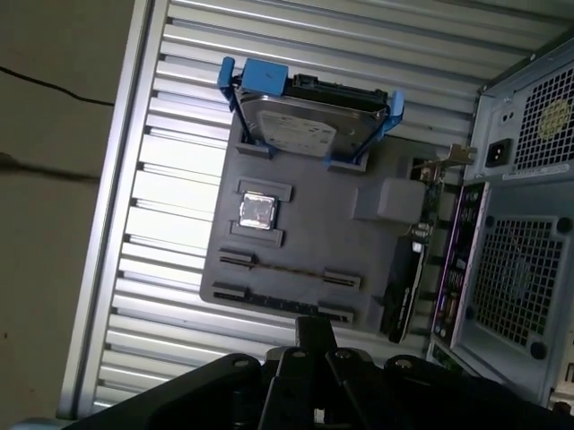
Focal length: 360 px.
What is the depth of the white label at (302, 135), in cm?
29.5
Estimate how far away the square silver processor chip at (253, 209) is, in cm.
35.0
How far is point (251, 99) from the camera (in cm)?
23.4
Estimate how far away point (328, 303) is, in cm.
37.2
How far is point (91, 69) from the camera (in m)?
1.153
